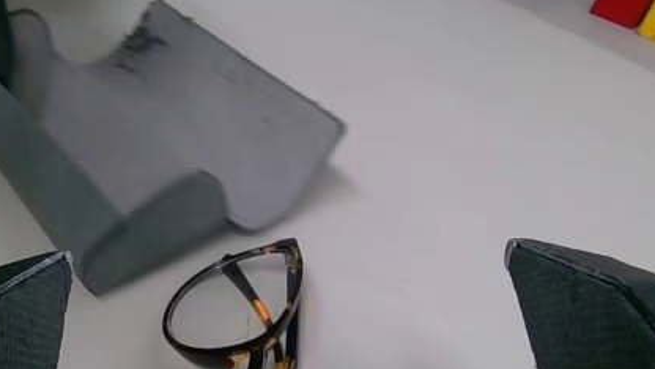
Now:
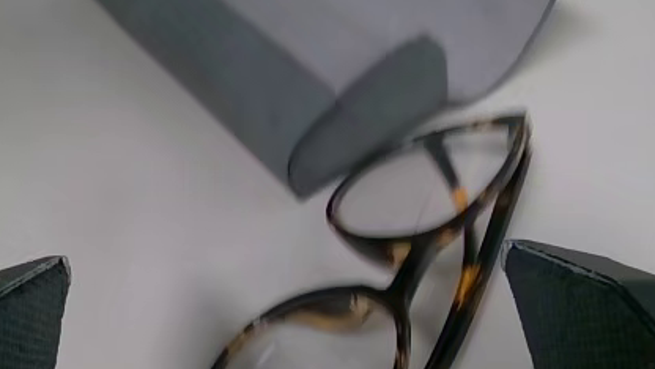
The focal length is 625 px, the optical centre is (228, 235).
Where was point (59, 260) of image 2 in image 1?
on the gripper
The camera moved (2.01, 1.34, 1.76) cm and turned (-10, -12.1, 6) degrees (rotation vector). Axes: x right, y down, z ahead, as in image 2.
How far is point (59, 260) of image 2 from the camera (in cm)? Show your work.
Match in image 1: it moves with the camera, so can't triangulate
Depth ≈ 9.7 cm
